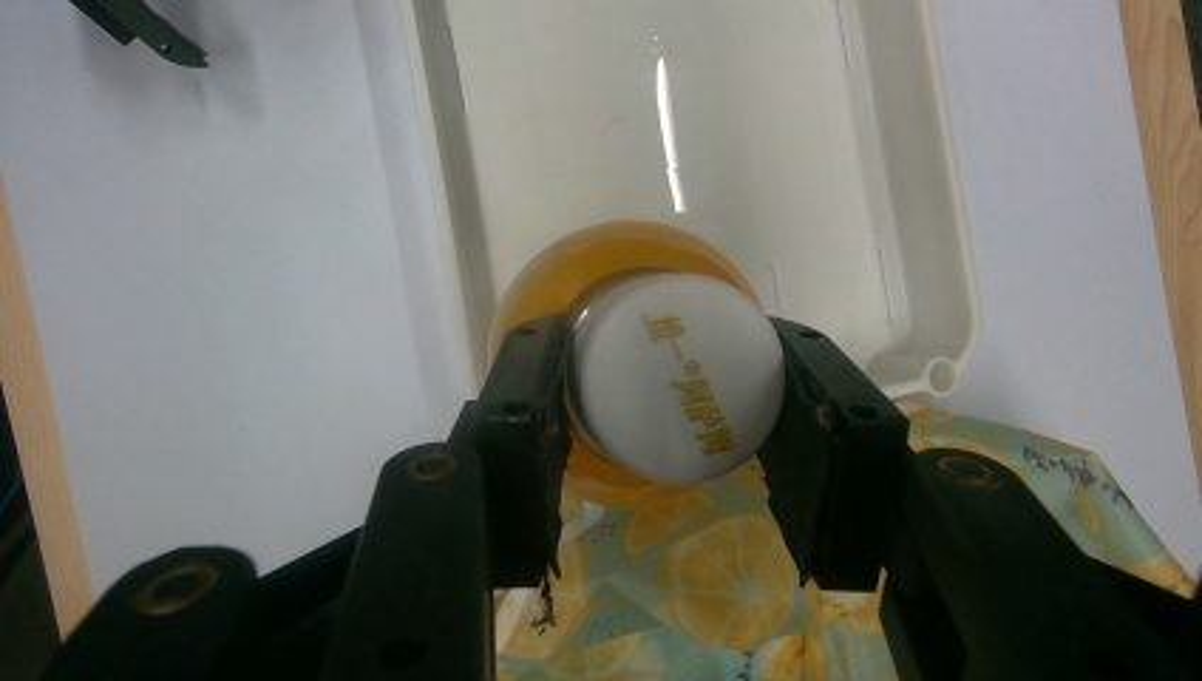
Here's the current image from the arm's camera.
I'd like the distance from the camera to the bottle cap. In centimeters, please. Leave out the unit. 9.1
Give me the width of the bottle cap, please. In centimeters, please. Leave out the unit. 3.2
